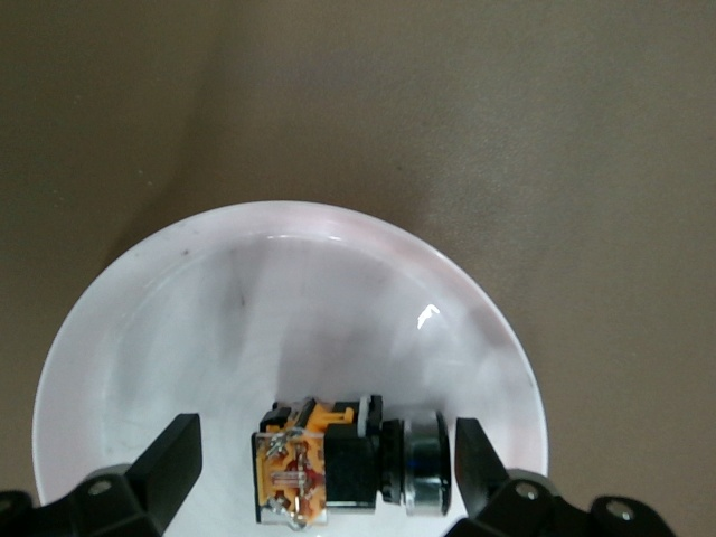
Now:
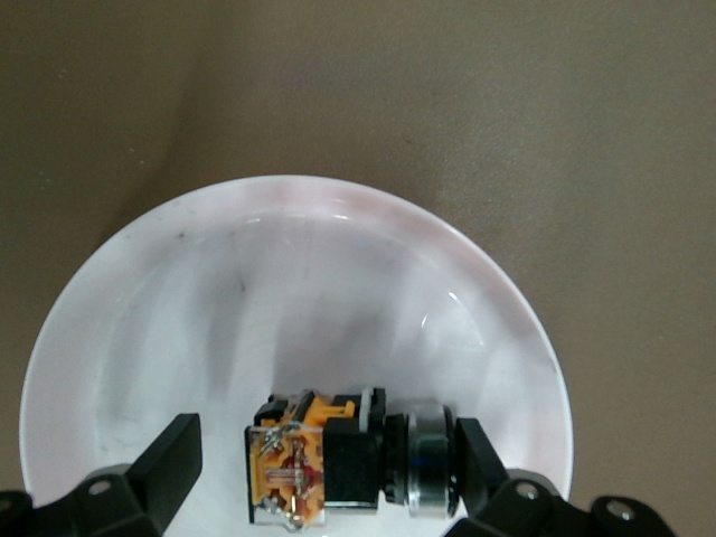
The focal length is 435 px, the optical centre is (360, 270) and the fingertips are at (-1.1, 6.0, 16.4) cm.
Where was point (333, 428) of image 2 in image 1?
[334, 434]
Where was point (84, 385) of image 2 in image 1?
[92, 391]
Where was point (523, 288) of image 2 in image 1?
[504, 307]
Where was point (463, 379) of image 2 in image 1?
[451, 389]
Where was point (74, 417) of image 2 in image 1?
[82, 422]
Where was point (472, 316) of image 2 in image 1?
[458, 333]
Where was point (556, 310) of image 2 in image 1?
[536, 327]
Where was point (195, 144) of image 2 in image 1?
[200, 168]
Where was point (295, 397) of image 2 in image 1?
[298, 404]
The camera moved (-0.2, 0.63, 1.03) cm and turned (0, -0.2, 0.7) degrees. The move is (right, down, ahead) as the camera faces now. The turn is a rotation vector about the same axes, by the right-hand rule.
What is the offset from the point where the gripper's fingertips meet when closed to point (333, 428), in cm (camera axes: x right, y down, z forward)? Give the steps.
Same point in image 1: (334, 434)
Lens distortion: small
Without the rotation = (334, 434) rotated by (0, 0.2, -0.7) degrees = (338, 434)
Shift in y = 434 - 428 = 6 px, too small to triangulate
Depth by eye ≈ 12.6 cm
Right of the camera = (x - centre x) · depth / focal length = (333 - 360) · 12.6 / 435 = -0.8 cm
Down from the camera = (y - centre y) · depth / focal length = (428 - 270) · 12.6 / 435 = 4.6 cm
From the fingertips = (right, down, depth) - fingertips = (-0.8, 4.6, 12.6) - (-1.1, 6.0, 16.4) = (0.3, -1.4, -3.8) cm
Is that point where the fingertips would close? maybe
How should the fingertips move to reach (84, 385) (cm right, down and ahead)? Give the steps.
Same point in image 1: (92, 391)
Lens distortion: small
Without the rotation = (92, 391) rotated by (0, 0.2, -0.7) degrees = (96, 394)
Shift in x = 96 - 84 = 12 px
Pixels from centre = 96 - 360 = -264 px
Depth = (focal length · move right - pixels from centre · move ahead) / shift = (435 · (-0.2) - (-264) · 1.03) / 12 = (-87 - (-271.92)) / 12 = 184.92 / 12 = 15.4 cm
Right of the camera = (x - centre x) · depth / focal length = (84 - 360) · 15.4 / 435 = -9.8 cm
Down from the camera = (y - centre y) · depth / focal length = (385 - 270) · 15.4 / 435 = 4.1 cm
From the fingertips = (right, down, depth) - fingertips = (-9.8, 4.1, 15.4) - (-1.1, 6.0, 16.4) = (-8.7, -1.9, -1.0) cm
Is that point where the fingertips would close? no
